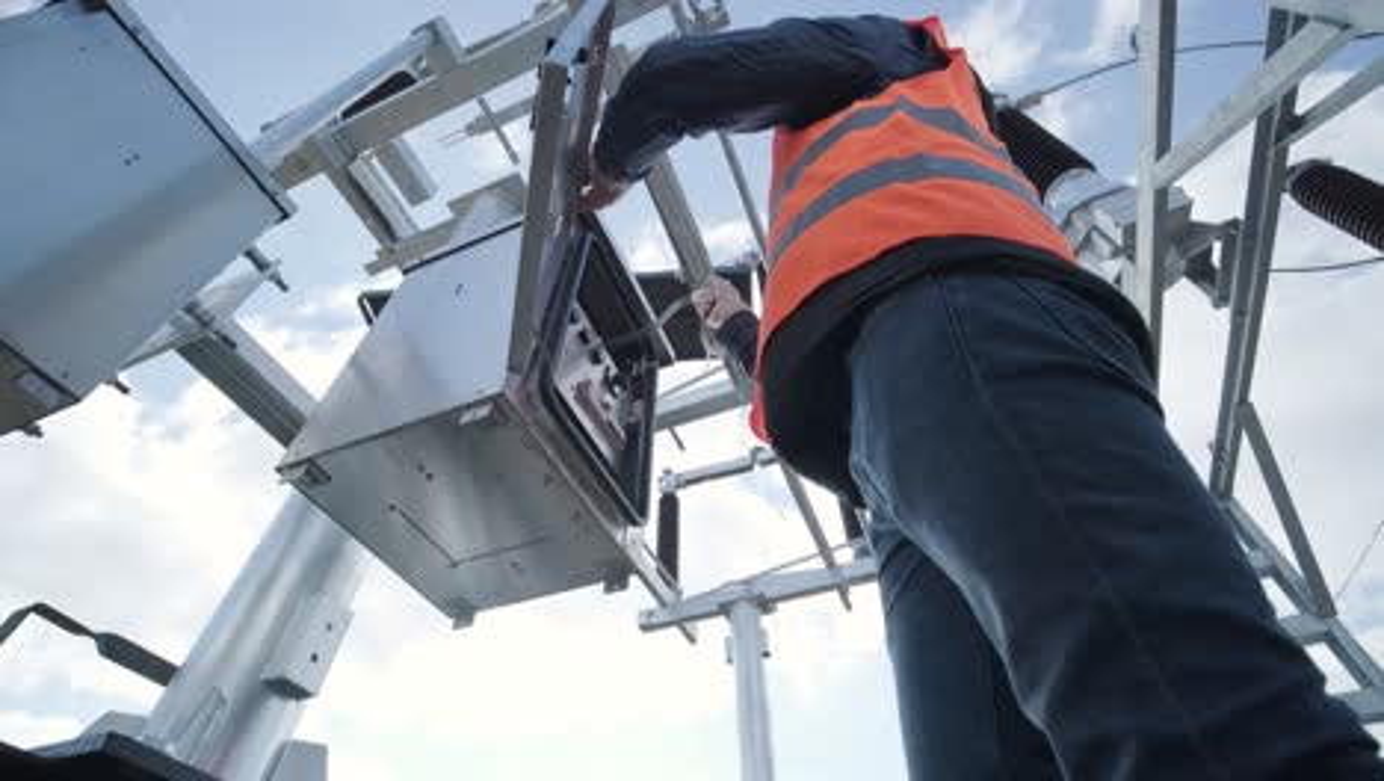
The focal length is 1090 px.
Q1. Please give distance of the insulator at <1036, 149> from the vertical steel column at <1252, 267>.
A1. Roughly 0.84 m.

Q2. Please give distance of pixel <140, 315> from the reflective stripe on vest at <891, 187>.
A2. Roughly 1.62 m.

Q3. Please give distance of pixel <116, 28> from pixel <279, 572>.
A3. Roughly 1.51 m.

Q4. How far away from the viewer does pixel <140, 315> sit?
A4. Roughly 2.32 m.

